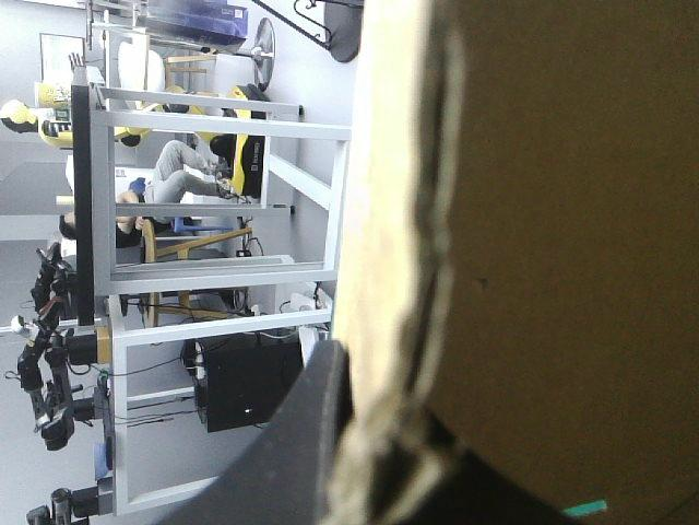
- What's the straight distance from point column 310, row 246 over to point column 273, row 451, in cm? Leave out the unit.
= 341.7
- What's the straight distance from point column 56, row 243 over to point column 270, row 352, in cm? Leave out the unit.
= 127.2
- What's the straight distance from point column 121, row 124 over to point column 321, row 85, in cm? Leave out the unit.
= 160.9
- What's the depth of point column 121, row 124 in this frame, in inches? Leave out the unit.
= 80.2
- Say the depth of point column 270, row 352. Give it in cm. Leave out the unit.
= 267.6
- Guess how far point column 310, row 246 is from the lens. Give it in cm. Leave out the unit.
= 348.5
